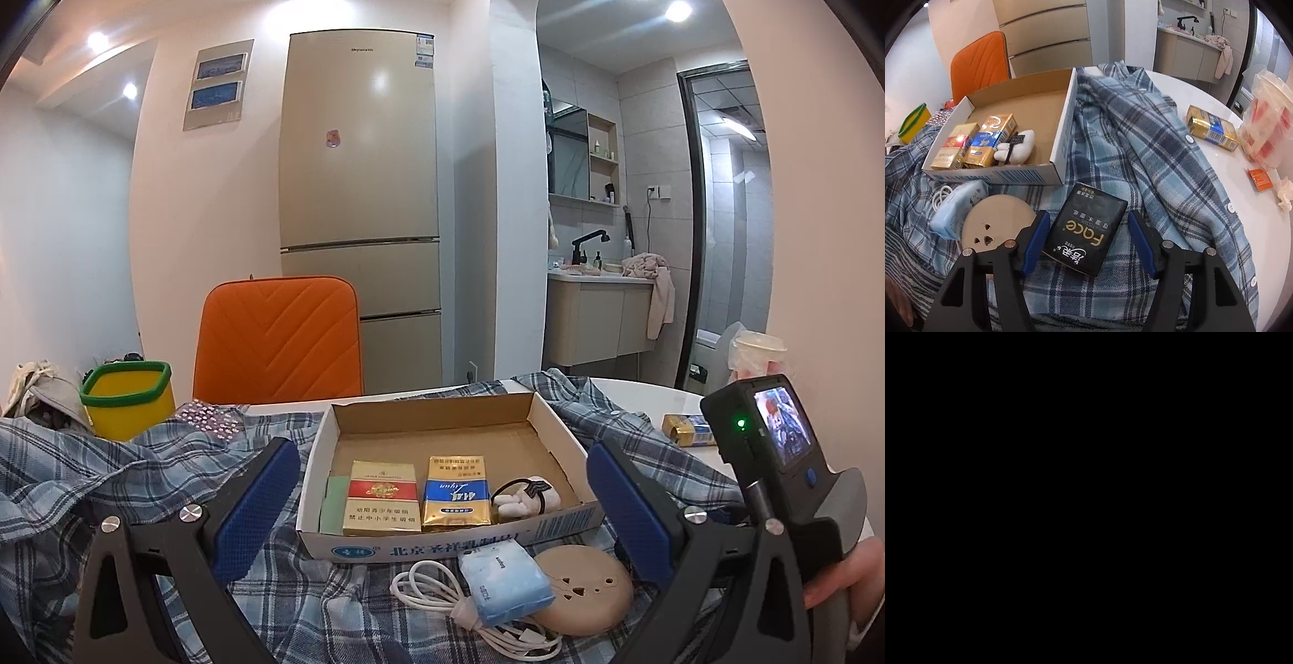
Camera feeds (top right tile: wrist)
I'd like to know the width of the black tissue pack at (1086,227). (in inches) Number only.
1.7
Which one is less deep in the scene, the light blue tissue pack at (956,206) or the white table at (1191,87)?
light blue tissue pack
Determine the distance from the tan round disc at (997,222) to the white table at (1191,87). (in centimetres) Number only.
42.5
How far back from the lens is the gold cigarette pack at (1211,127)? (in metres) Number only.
0.157
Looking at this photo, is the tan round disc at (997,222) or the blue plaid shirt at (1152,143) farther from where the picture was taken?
blue plaid shirt
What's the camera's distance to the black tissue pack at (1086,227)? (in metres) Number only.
0.104
